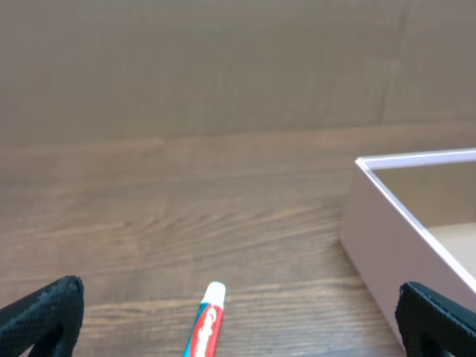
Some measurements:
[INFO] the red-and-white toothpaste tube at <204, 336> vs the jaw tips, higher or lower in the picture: lower
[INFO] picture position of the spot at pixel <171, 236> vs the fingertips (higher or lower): higher
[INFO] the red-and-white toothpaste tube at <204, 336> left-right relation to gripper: left
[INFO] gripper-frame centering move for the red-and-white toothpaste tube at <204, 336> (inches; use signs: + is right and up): (-1, -6)
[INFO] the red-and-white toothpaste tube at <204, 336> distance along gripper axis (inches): 4
